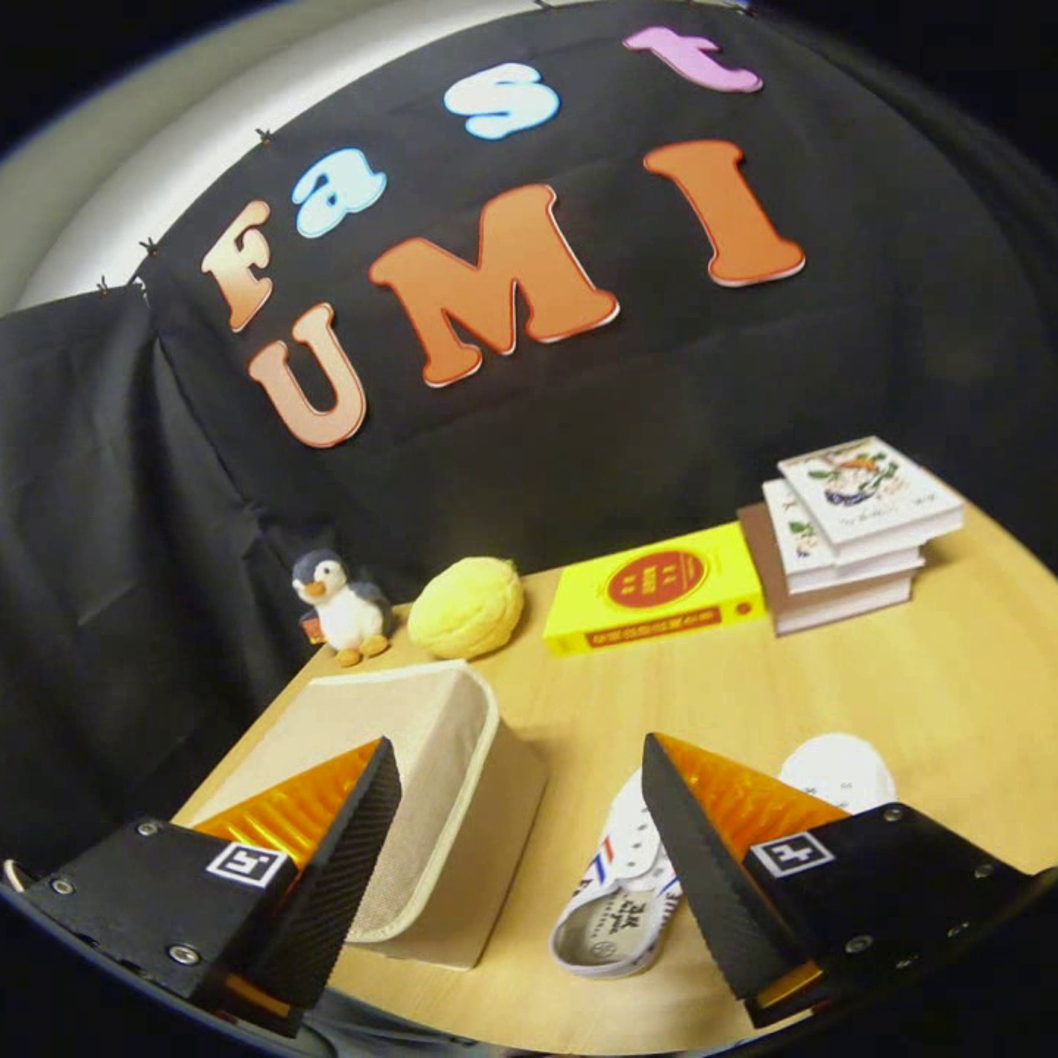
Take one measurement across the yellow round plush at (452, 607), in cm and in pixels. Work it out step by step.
Real size ≈ 14.6 cm
Edges: (412, 607), (522, 607)
Apparent size = 522 - 412 = 110 px
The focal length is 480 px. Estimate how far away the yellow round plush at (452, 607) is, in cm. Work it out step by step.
Depth = focal length · real size / apparent size = 480 · 14.6 / 110 = 63.7 cm
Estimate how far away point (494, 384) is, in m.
0.77
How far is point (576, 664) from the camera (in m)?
0.53
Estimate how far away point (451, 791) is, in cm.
27.4
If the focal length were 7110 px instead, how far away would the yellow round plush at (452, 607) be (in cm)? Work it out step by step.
Depth = focal length · real size / apparent size = 7110 · 14.6 / 110 = 943.7 cm
